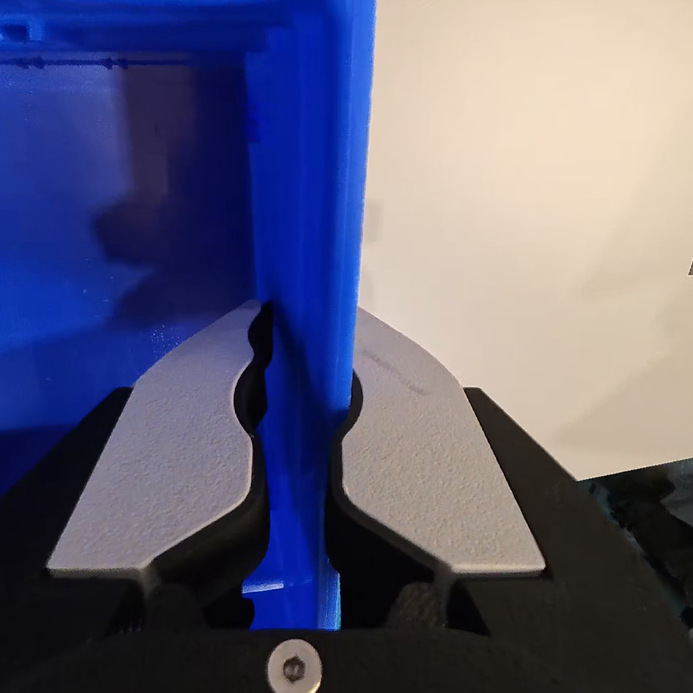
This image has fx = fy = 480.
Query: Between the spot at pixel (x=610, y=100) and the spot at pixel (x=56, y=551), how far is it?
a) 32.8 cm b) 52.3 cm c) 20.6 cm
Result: c
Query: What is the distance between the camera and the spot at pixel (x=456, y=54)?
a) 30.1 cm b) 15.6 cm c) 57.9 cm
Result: b
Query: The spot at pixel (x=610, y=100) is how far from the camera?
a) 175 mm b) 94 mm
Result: a
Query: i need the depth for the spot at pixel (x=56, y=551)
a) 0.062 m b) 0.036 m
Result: a
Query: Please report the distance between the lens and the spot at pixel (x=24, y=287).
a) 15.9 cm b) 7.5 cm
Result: a
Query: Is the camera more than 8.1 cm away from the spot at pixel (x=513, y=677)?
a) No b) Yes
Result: a
